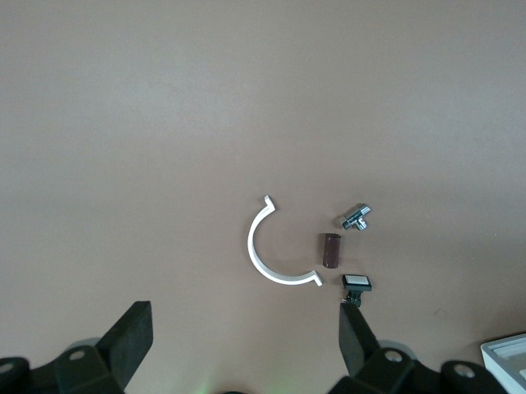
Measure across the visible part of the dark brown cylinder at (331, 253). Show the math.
Actual size ~ 6.5 cm
Edge pixels: (330, 268), (333, 234)
Size in pixels = sqrt((333 - 330)**2 + (268 - 234)**2) = 34 px
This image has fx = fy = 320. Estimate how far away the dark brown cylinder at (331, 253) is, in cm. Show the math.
Distance from the camera = focal length * actual size / size in pixels = 320 * 6.5 / 34 = 61.2 cm
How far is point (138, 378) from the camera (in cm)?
69.8
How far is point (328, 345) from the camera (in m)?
0.66
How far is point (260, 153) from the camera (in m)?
0.59
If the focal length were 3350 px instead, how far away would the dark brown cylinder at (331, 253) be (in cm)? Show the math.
Distance from the camera = focal length * actual size / size in pixels = 3350 * 6.5 / 34 = 640.4 cm
